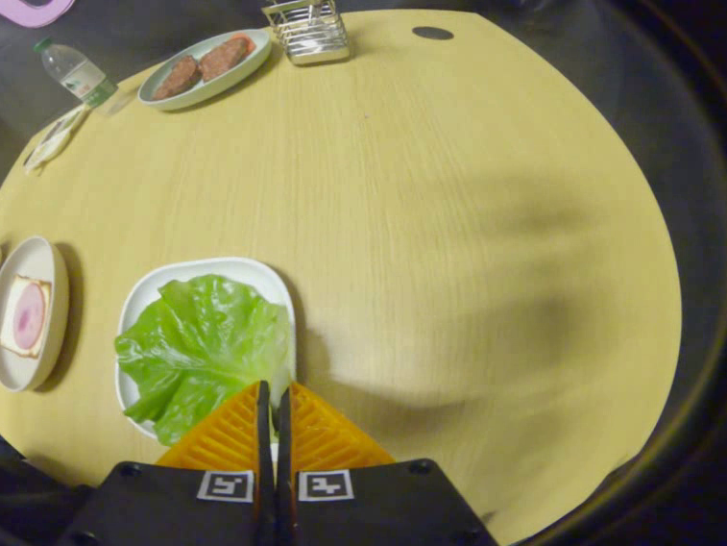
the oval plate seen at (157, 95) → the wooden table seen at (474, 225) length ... 44 cm.
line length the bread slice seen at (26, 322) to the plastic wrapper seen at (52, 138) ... 48 cm.
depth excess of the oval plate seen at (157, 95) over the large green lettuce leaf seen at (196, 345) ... 13 cm.
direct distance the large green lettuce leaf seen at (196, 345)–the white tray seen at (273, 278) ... 7 cm.
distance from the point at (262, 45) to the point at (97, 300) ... 43 cm.
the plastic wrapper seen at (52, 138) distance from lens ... 34 cm.
